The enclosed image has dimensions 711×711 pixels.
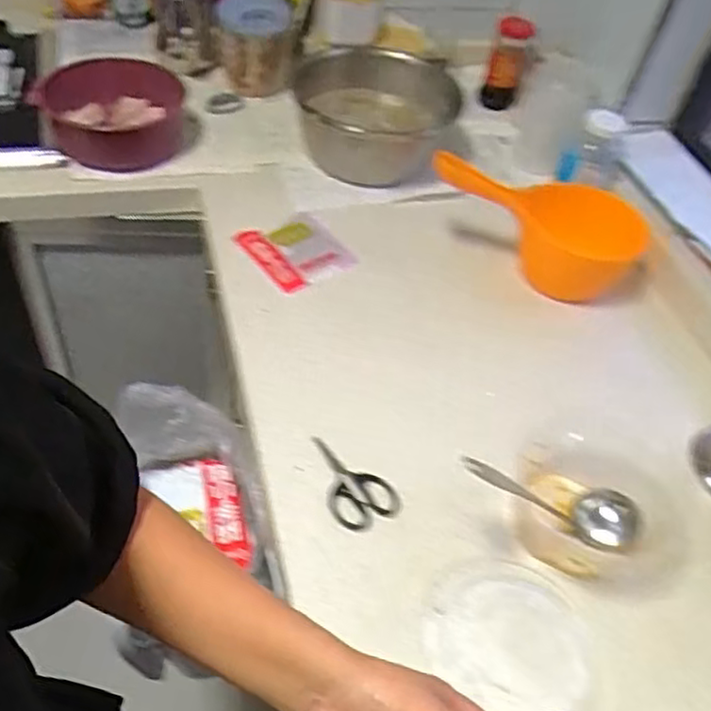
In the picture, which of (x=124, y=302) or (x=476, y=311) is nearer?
(x=476, y=311)

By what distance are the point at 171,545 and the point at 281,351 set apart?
45.2cm

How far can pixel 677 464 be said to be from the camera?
0.780 metres

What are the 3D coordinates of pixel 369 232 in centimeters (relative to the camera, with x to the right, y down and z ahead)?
(1.8, -16.9, 97.2)

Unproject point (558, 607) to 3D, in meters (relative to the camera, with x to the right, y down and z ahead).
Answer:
(0.185, 0.231, 0.627)

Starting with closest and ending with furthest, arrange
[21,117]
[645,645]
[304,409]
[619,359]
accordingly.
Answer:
[645,645], [304,409], [619,359], [21,117]

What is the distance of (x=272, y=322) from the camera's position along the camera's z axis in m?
0.862

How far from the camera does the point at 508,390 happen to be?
2.667 feet

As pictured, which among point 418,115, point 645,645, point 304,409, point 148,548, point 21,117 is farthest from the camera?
point 418,115

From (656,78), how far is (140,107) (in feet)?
2.495

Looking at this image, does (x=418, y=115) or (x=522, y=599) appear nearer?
(x=522, y=599)

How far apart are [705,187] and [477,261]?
38.9 cm

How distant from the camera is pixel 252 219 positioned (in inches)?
39.56

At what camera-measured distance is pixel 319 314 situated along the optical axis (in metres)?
0.868

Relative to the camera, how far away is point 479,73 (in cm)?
137.0

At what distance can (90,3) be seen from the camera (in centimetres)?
130.2

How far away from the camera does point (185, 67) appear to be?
1159mm

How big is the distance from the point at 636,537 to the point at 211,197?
0.714 meters

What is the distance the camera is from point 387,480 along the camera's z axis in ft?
2.304

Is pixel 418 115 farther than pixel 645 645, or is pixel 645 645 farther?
pixel 418 115

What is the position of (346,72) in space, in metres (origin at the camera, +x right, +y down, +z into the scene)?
(-0.016, -0.442, 1.119)

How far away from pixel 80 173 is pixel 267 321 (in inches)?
14.88

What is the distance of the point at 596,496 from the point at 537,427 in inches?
4.12
